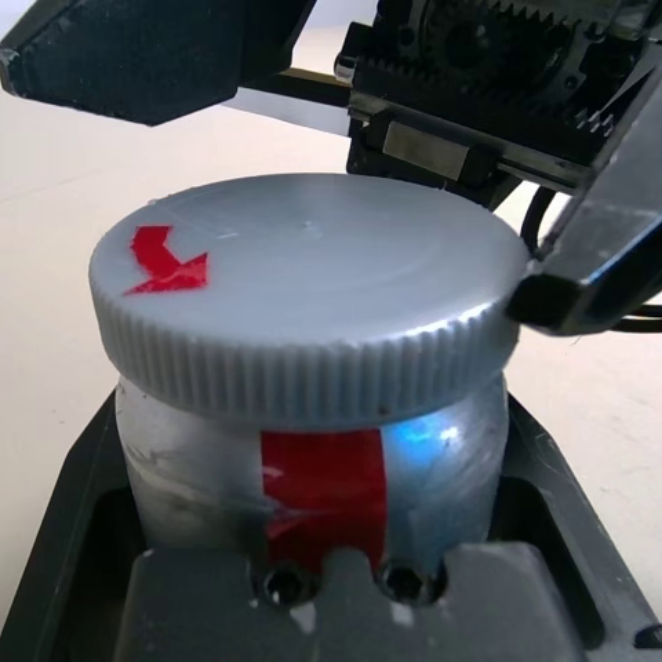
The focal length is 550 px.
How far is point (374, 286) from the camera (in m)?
0.067
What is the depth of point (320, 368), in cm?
6.0
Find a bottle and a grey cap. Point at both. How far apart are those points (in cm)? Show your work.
Bottle: pixel (312, 464), depth ≈ 6.6 cm
Grey cap: pixel (306, 311), depth ≈ 6.3 cm
Gap in the image plane ≈ 1.9 cm
Depth gap = 6.6 - 6.3 = 0.3 cm
Total distance = √(gap in the image plane² + depth gap²) = √(1.9² + 0.3²) = 1.9 cm
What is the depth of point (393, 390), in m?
0.063
